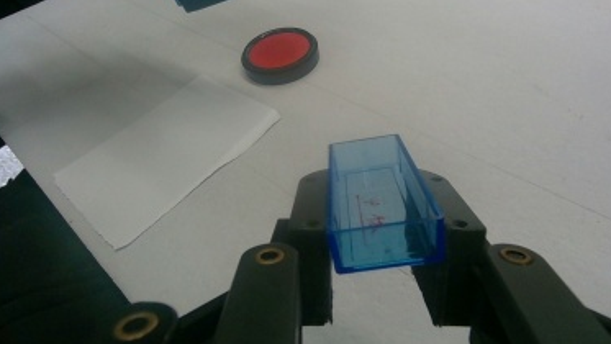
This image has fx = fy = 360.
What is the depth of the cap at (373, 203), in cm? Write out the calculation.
Physical size ≈ 2.5 cm
Endpoints: (327, 209), (432, 196)
Apparent size = √((432 - 327)² + (209 - 196)²) = 106 px
Distance from the camera = focal length · physical size / apparent size = 360 · 2.5 / 106 = 8.5 cm
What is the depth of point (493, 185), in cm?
21.6
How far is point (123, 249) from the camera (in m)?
0.224
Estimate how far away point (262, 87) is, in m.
0.304
